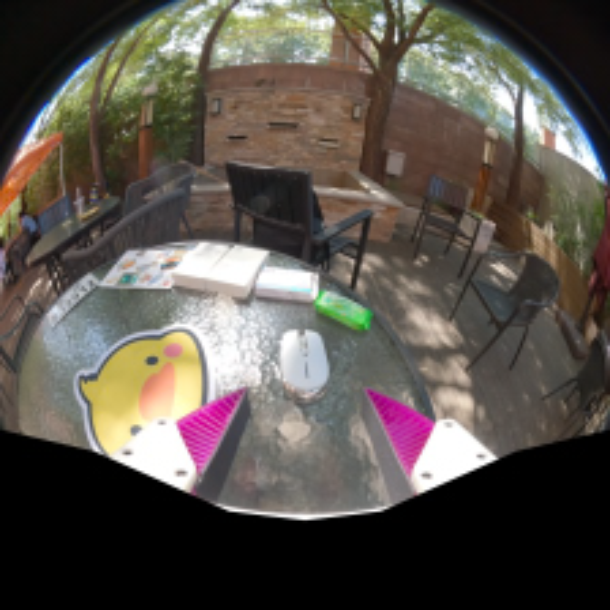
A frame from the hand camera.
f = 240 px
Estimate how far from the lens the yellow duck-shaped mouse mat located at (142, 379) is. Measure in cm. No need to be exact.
Looks like 24 cm.
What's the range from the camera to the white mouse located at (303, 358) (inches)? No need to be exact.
Around 11 in.
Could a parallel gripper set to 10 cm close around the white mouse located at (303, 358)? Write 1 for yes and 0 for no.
1
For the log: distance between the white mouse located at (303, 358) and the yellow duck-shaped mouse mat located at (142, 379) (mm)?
216 mm or so.
